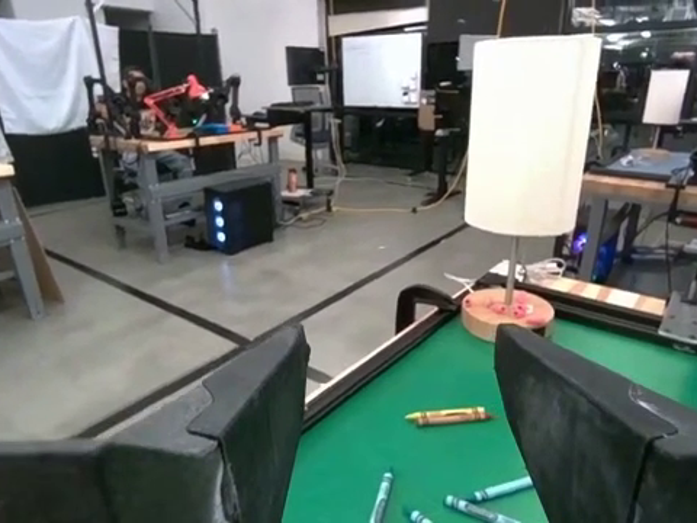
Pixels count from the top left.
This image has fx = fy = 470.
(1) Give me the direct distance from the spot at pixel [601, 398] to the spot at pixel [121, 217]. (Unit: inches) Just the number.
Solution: 121.9
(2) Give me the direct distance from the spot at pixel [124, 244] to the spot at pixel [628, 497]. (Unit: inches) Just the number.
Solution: 126.2
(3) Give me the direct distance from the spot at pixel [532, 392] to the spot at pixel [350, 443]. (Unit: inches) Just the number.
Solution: 17.2
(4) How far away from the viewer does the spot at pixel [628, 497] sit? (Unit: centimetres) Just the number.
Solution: 6.1
